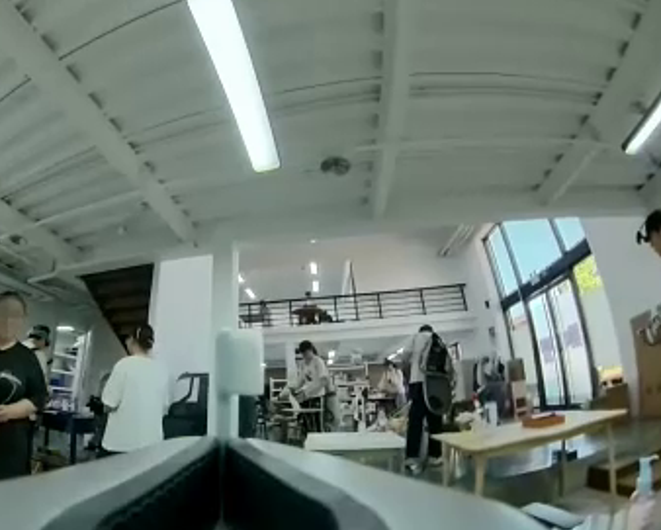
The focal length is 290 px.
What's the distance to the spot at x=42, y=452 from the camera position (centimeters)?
156.3 cm
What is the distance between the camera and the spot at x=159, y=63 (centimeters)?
133.0 cm
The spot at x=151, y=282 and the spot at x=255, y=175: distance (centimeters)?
202.5 cm
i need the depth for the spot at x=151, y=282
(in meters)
3.154 m
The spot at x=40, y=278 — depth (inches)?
99.3 in
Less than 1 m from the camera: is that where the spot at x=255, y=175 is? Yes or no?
no
